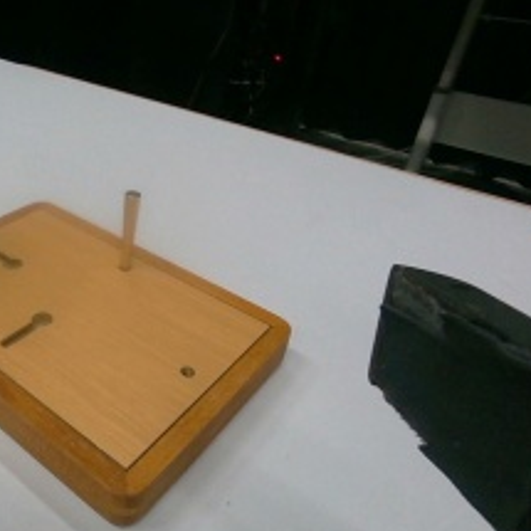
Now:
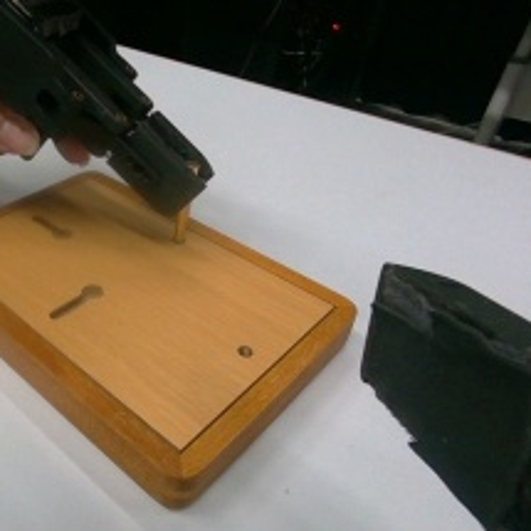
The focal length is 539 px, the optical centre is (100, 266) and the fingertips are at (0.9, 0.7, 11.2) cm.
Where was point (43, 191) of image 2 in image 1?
out of view
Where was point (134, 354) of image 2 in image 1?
[82, 378]
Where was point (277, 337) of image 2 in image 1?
[217, 357]
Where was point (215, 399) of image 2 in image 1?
[159, 418]
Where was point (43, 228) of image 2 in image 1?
out of view
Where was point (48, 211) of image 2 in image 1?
out of view
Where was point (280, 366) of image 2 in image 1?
[220, 384]
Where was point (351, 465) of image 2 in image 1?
[289, 477]
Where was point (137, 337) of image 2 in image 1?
[85, 361]
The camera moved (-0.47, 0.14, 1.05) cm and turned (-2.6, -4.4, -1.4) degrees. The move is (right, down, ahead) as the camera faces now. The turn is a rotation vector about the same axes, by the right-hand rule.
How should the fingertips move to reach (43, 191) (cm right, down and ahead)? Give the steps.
Same point in image 1: out of view, so can't triangulate
Depth by eye ≈ 30.4 cm
Right of the camera = (x − centre x) × depth ÷ focal length = (43 − 100) × 30.4 ÷ 539 = -3.2 cm
Down from the camera = (y − centre y) × depth ÷ focal length = (191 − 266) × 30.4 ÷ 539 = -4.2 cm
Offset = (right, down, depth) − fingertips = (-3.2, -4.2, 30.4) − (0.9, 0.7, 11.2) = (-4.1, -4.9, 19.2) cm
Between the fingers? no
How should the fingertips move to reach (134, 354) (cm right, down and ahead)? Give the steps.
Same point in image 1: (82, 378)
Lens distortion: small
Corrected for the turn = (82, 378) rotated by (2.6, 4.4, 1.4) degrees = (121, 353)
Disparity in x = 121 − 134 = -13 px
Pixels from centre = 121 − 100 = 21 px
Depth = (focal length × move right − pixels from centre × move ahead) ÷ disparity = (539 × (-0.47) − 21 × 1.05) ÷ (-13) = (-253.33 − 22.05) ÷ (-13) = -275.38 ÷ (-13) = 21.2 cm
Right of the camera = (x − centre x) × depth ÷ focal length = (134 − 100) × 21.2 ÷ 539 = 1.3 cm
Down from the camera = (y − centre y) × depth ÷ focal length = (354 − 266) × 21.2 ÷ 539 = 3.5 cm
Offset = (right, down, depth) − fingertips = (1.3, 3.5, 21.2) − (0.9, 0.7, 11.2) = (0.4, 2.8, 10.0) cm
Between the fingers? no
